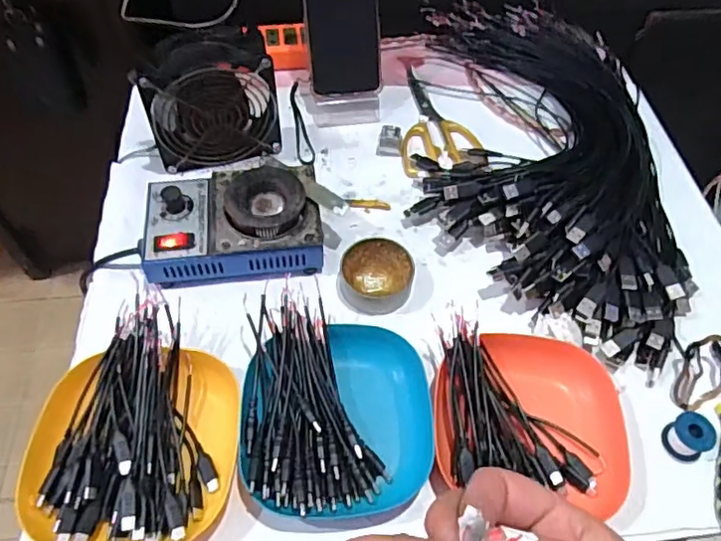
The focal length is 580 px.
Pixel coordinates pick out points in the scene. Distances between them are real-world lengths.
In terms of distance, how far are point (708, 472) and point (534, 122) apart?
378 millimetres

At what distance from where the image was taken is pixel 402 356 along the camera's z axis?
0.461m

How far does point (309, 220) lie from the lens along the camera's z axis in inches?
20.14

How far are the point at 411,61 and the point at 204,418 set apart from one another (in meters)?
0.482

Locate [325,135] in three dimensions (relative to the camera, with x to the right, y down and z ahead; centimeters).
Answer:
(-3.7, -14.7, 63.0)

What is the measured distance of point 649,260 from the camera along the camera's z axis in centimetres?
49.6

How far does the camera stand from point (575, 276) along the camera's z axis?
49.3cm

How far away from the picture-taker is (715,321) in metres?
0.507

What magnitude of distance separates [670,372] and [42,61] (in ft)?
2.408

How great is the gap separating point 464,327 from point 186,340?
226 millimetres

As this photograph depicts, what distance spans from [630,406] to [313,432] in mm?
255

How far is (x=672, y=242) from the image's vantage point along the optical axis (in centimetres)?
54.4

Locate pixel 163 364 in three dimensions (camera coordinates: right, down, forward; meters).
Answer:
(-0.146, 0.069, 0.442)

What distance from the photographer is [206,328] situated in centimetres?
49.4

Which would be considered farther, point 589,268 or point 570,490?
point 589,268

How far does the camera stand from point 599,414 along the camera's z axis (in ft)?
1.444

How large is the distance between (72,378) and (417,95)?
0.453 m

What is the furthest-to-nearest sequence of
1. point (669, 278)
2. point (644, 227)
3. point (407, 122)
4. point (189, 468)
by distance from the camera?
point (407, 122) → point (644, 227) → point (669, 278) → point (189, 468)

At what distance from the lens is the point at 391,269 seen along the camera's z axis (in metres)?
0.523

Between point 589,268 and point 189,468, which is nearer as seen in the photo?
point 189,468

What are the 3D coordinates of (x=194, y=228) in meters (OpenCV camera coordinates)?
(-0.142, -0.037, 0.505)

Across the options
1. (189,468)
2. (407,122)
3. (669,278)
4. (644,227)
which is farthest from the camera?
(407,122)

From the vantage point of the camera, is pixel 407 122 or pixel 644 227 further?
pixel 407 122
